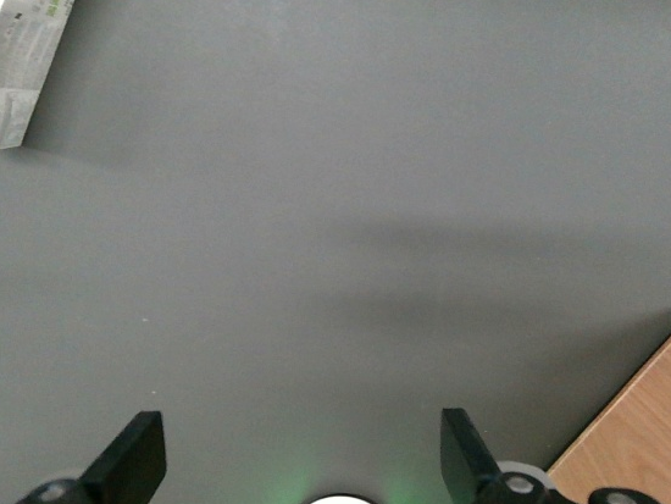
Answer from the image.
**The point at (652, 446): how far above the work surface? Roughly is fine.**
Relative to the work surface, the height of the point at (652, 446) is 10 cm.

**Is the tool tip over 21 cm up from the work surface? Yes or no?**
Yes.

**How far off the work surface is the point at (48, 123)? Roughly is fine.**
Measured up from the work surface, the point at (48, 123) is at 0 cm.

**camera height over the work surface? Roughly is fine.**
The lens's height over the work surface is 55 cm.

